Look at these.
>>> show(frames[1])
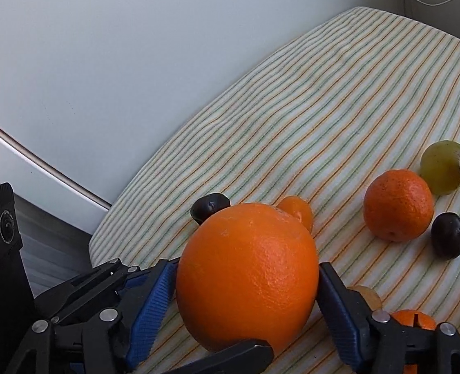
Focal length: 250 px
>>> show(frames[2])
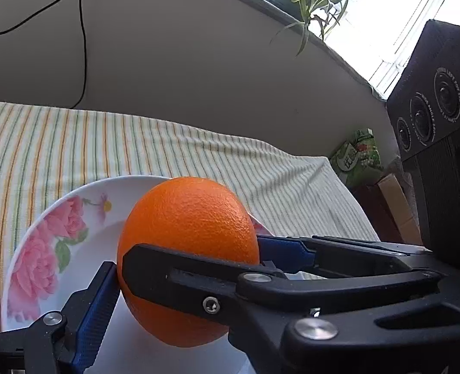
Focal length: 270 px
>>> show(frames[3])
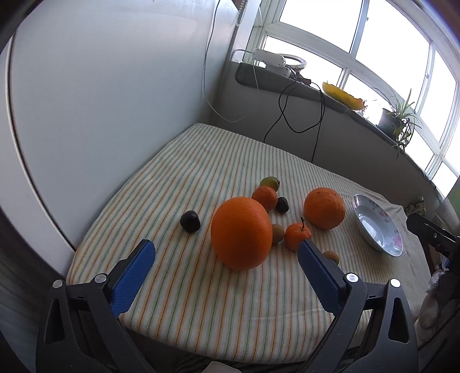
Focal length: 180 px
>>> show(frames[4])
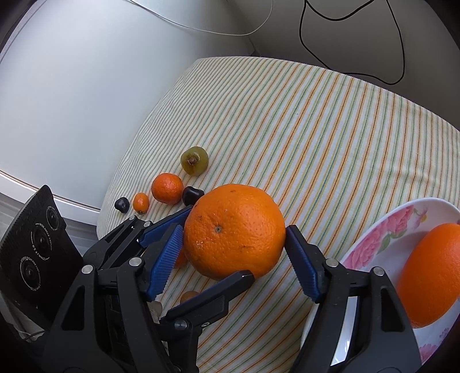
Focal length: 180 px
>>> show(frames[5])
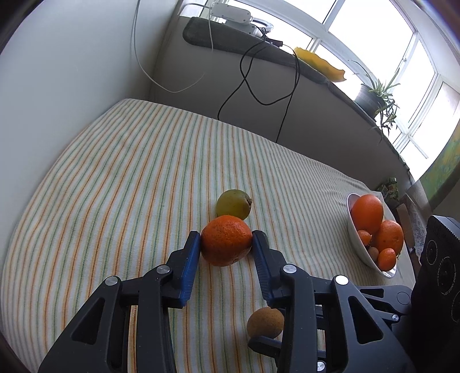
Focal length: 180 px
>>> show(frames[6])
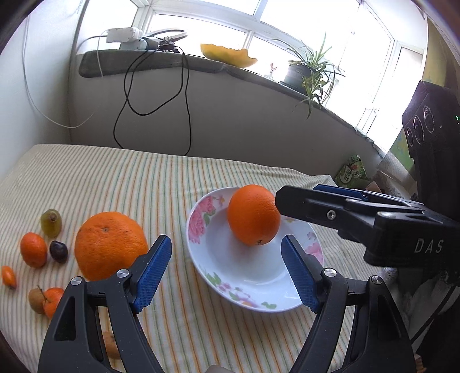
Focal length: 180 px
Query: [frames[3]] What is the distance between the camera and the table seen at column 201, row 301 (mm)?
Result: 146
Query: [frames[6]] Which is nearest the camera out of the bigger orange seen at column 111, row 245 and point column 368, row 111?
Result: bigger orange seen at column 111, row 245
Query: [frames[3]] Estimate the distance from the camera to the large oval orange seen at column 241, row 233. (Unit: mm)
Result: 155
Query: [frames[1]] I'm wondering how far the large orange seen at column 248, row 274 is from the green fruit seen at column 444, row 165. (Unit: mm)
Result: 116
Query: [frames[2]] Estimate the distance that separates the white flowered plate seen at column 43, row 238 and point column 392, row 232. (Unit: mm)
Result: 839
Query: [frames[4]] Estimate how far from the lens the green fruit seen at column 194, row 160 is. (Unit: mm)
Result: 186
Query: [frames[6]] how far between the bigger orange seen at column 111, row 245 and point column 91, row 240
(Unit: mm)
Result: 18
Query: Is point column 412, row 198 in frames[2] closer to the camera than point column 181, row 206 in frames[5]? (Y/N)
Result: N
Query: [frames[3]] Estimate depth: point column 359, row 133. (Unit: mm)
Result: 524
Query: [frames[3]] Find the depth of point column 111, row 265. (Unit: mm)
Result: 145
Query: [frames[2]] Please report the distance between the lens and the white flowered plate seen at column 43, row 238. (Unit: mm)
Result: 103
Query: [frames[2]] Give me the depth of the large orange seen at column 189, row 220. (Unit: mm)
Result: 96
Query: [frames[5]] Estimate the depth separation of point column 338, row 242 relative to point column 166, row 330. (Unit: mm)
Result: 171
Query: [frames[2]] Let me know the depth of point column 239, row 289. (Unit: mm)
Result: 62
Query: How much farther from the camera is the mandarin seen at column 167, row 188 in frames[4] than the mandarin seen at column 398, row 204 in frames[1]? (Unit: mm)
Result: 93
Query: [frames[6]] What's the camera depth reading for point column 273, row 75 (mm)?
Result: 1028
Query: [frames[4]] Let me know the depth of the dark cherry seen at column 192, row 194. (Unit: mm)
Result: 182
